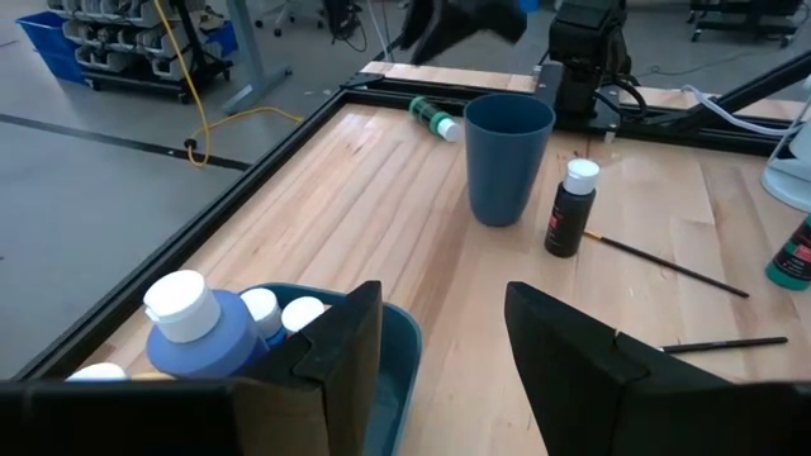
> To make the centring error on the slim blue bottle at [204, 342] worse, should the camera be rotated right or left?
Right
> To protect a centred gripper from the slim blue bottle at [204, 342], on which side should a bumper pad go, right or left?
Left
